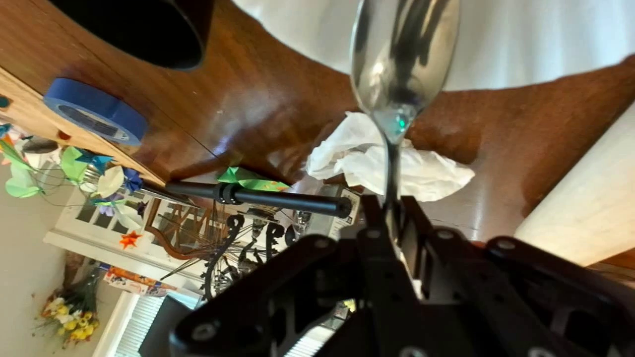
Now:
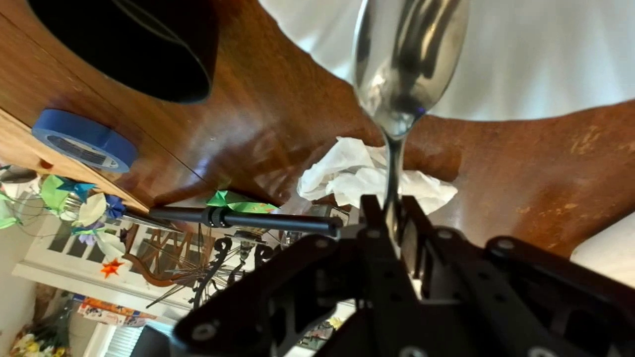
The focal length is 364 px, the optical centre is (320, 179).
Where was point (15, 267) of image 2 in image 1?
[46, 234]
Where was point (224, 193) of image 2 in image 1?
[235, 169]
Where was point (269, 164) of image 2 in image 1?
[279, 141]
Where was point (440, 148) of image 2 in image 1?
[458, 126]
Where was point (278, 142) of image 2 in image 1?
[285, 116]
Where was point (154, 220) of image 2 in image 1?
[171, 195]
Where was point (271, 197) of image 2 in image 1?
[283, 175]
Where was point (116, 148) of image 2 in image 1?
[126, 120]
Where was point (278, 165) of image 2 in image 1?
[287, 142]
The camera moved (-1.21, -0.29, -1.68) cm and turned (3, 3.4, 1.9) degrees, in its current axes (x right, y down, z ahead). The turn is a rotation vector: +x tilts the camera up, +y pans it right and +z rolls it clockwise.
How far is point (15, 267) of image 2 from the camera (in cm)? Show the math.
In image 1: (46, 234)
Lens distortion: small
With the camera's turn undone = (46, 234) rotated by (-3, -3.4, -1.9) degrees = (10, 267)
Disparity in x = 10 - 15 = -5 px, too small to triangulate
Depth ≈ 180.9 cm
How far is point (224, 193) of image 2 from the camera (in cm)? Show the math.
In image 1: (235, 169)
Lens distortion: small
With the camera's turn undone = (235, 169) rotated by (-3, -3.4, -1.9) degrees = (212, 191)
Disparity in x = 212 - 224 = -12 px
Pixels from centre = 212 - 320 = -108 px
Depth = (focal length · move right - pixels from centre · move ahead) / disparity = (364 · (-1.21) - (-108) · (-1.68)) / (-12) = (-440.44 - 181.44) / (-12) = -621.88 / (-12) = 51.8 cm
